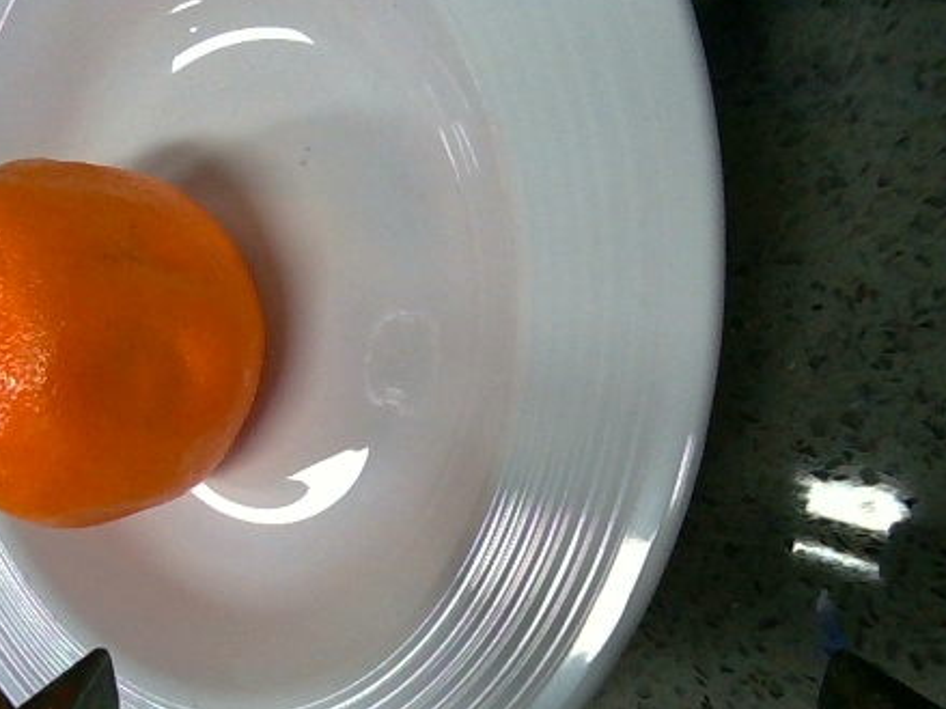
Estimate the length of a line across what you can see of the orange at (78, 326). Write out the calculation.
Physical size ≈ 6.8 cm
Edge pixels: (23, 163), (139, 508)
Apparent size = √((139 − 23)² + (508 − 163)²) = 364 px
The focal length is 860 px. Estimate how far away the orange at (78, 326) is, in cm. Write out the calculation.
Depth = focal length × physical size ÷ apparent size = 860 × 6.8 ÷ 364 = 16.1 cm
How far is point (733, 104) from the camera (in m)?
0.132
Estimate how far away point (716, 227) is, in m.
0.105
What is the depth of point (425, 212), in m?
0.158
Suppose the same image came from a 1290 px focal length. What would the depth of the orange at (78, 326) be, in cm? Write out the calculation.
Depth = focal length × physical size ÷ apparent size = 1290 × 6.8 ÷ 364 = 24.1 cm
